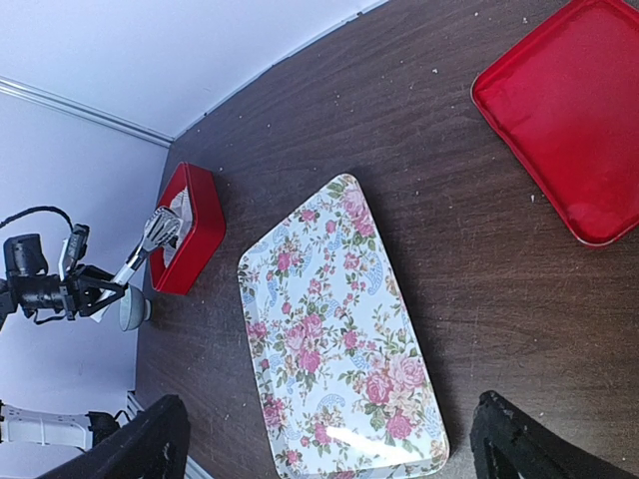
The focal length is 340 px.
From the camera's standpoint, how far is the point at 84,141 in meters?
0.727

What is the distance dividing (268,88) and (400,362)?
48.2cm

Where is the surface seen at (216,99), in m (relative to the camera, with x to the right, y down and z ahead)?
(-0.250, -0.319, 0.711)

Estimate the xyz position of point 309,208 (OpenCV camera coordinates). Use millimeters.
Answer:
(-17, -33, 380)

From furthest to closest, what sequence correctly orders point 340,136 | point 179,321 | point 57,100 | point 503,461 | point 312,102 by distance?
1. point 57,100
2. point 179,321
3. point 312,102
4. point 340,136
5. point 503,461

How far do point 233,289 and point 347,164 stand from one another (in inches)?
9.67

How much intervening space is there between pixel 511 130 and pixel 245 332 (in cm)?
38.9

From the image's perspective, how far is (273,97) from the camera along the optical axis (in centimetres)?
52.1

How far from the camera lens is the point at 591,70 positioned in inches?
7.73

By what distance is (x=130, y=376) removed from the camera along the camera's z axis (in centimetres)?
75.4

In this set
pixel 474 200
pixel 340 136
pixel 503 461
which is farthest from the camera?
pixel 340 136

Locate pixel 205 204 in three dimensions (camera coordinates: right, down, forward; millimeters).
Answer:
(-195, -55, 530)

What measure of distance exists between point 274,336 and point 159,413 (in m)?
0.317

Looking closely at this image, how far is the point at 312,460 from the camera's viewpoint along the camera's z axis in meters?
0.307

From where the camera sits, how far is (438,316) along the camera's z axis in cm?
26.0

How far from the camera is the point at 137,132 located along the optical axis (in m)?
0.815

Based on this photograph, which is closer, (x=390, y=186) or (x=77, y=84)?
(x=390, y=186)

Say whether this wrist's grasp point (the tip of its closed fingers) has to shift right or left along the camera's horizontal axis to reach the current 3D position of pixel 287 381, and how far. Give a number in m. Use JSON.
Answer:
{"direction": "left", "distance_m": 0.044}

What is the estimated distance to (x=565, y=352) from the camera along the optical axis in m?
0.185

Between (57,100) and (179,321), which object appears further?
(57,100)

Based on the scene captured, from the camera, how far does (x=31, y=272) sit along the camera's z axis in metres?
0.402

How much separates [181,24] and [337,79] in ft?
1.072

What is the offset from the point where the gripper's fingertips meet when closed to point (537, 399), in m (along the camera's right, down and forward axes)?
(0.150, 0.061, 0.097)

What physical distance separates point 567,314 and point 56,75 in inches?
39.85

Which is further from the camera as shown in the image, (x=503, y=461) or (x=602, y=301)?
(x=602, y=301)

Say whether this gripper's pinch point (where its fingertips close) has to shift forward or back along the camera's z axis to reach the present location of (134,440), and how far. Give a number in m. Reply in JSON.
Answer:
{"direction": "back", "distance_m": 0.028}

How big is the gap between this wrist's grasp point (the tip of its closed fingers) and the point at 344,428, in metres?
0.238
